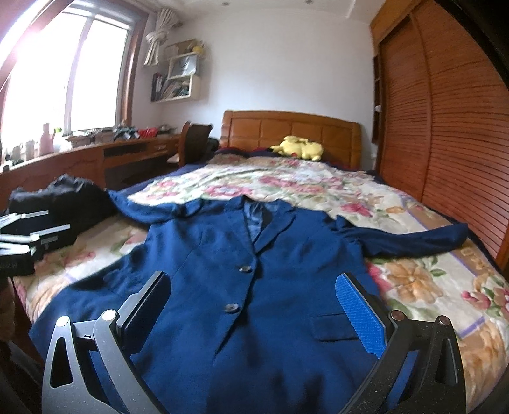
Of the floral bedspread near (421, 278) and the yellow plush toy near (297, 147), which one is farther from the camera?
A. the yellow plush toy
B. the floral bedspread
A
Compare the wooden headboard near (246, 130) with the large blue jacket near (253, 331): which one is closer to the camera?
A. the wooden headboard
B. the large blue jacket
B
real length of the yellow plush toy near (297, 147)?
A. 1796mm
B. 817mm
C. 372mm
C
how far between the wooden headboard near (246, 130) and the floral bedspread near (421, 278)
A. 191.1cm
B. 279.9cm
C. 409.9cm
A
